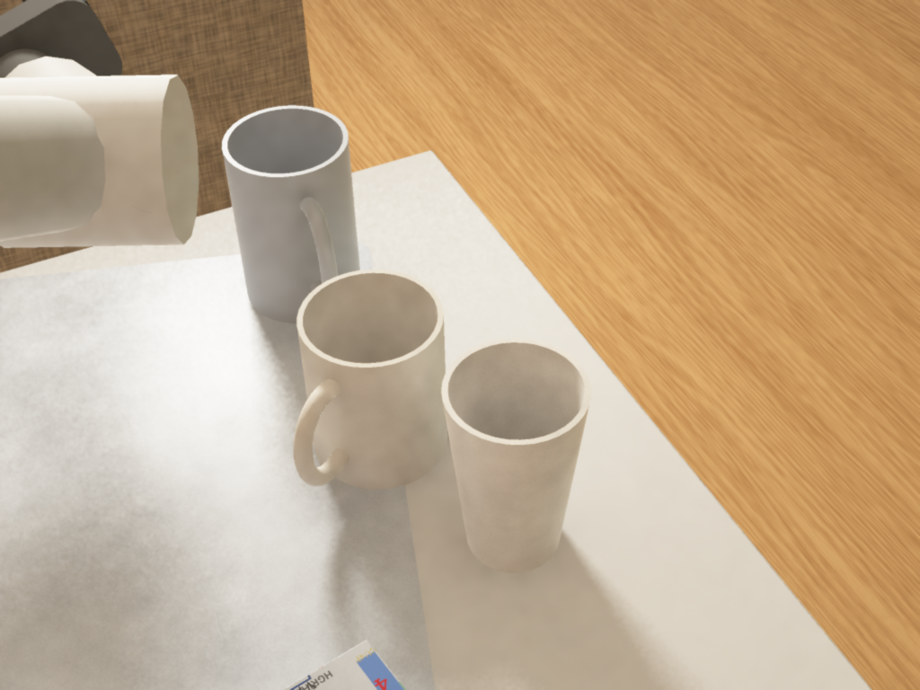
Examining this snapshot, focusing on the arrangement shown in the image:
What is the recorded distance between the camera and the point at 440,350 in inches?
26.28

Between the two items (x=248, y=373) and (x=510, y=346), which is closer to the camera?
(x=510, y=346)

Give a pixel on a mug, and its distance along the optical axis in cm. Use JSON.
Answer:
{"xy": [291, 204], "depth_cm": 74.1}

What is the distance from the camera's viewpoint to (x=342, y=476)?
27.71 inches

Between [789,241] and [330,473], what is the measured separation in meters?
1.287

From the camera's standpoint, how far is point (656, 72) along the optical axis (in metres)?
2.163

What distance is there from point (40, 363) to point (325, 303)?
0.689 ft

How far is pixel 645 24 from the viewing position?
2.283 meters

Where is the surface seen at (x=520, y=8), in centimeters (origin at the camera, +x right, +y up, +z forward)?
(11.3, 62.4, 233.4)

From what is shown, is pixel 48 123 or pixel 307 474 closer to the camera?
pixel 48 123

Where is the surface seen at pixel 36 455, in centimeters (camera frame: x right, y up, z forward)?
(-24.5, -6.4, 72.6)

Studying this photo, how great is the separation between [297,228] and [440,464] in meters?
0.166

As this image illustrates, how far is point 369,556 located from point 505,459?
123 mm

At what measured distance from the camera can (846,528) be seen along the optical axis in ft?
4.719

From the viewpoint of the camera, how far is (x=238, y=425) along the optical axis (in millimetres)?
741

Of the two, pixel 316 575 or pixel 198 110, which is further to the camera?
pixel 198 110

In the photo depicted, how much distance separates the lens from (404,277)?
27.15 inches

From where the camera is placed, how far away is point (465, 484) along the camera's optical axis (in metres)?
0.622
